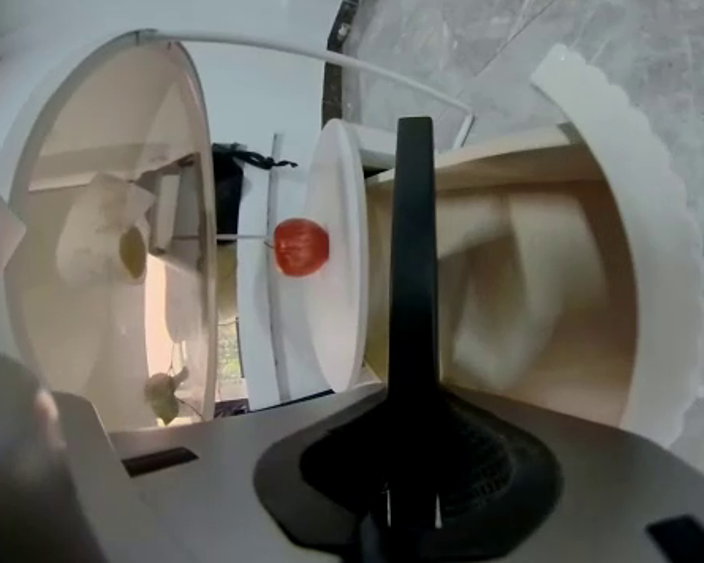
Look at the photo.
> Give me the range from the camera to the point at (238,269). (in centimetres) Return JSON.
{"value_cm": 82.3}
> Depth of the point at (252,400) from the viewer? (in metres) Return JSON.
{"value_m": 0.718}
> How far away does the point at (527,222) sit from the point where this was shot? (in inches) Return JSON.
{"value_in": 6.2}
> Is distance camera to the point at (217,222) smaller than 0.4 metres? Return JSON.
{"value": false}
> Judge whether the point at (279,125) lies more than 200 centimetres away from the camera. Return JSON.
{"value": false}
